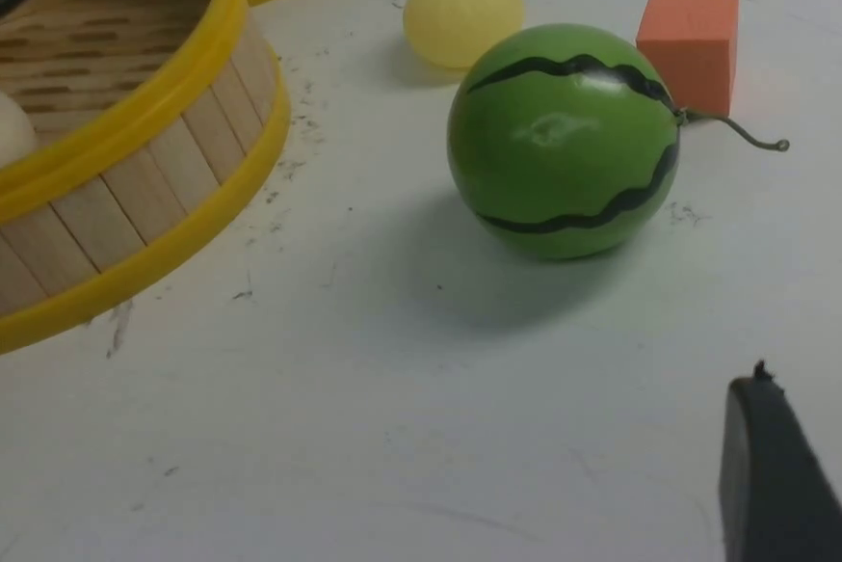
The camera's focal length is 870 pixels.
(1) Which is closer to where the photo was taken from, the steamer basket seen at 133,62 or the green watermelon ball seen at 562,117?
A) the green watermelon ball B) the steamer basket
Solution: A
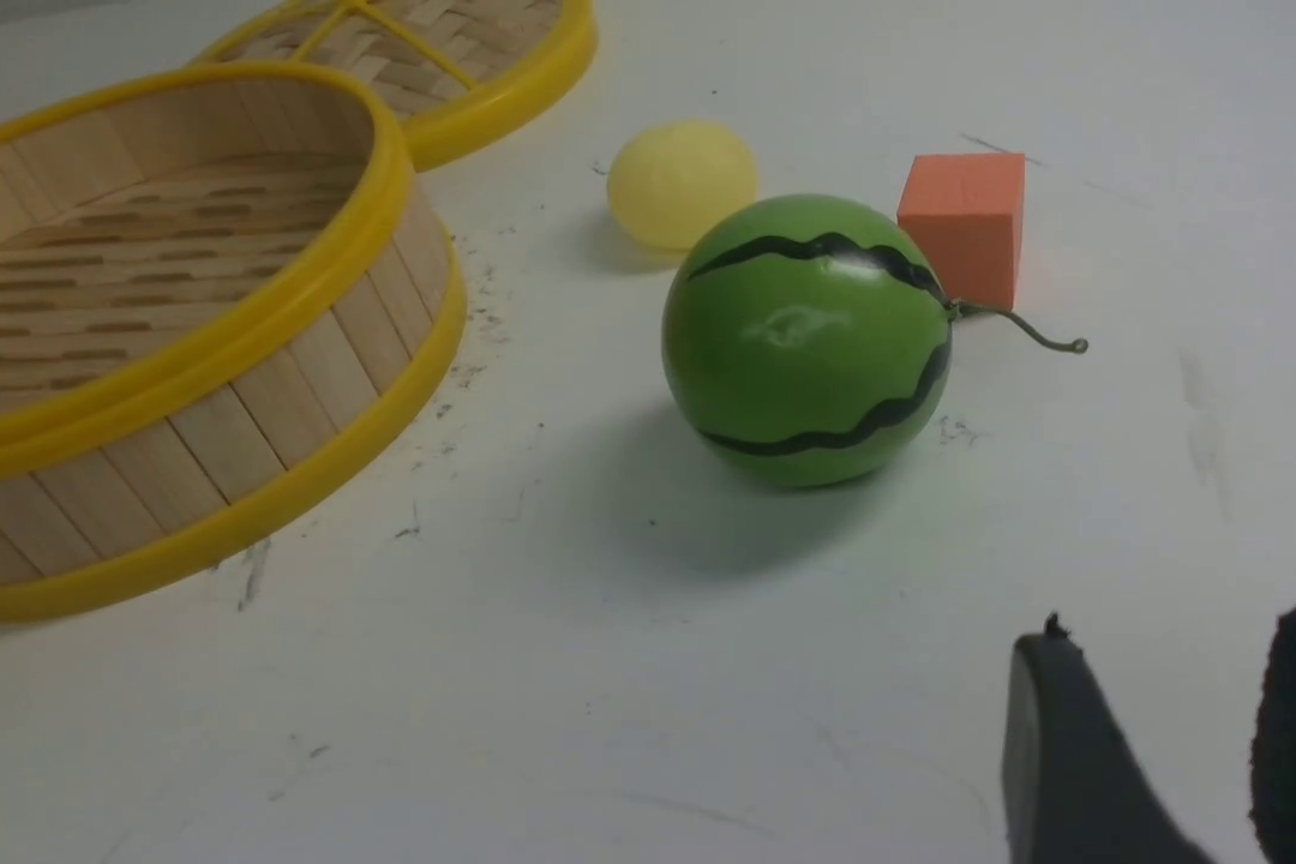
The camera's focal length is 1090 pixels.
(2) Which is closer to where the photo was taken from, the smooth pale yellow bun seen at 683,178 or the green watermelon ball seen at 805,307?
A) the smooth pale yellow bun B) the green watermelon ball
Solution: B
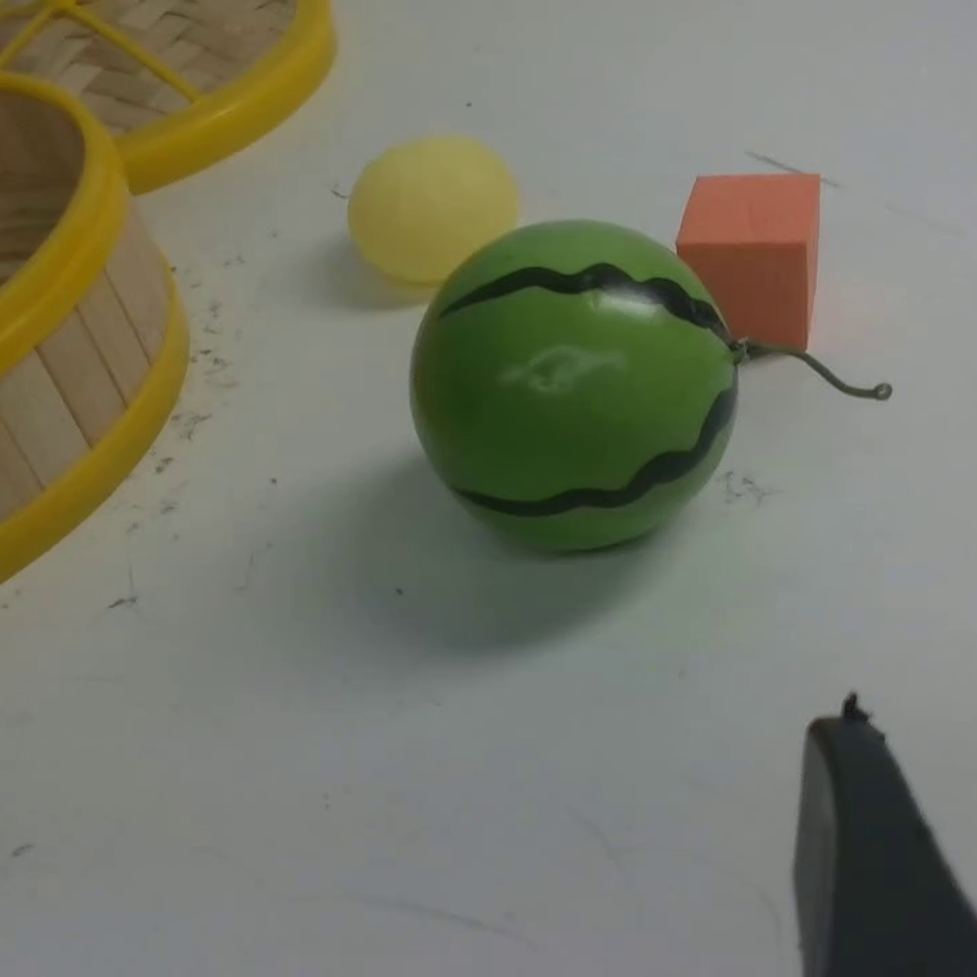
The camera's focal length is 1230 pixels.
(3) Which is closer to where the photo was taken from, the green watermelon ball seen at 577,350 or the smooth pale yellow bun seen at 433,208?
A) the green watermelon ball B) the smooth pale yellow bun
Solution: A
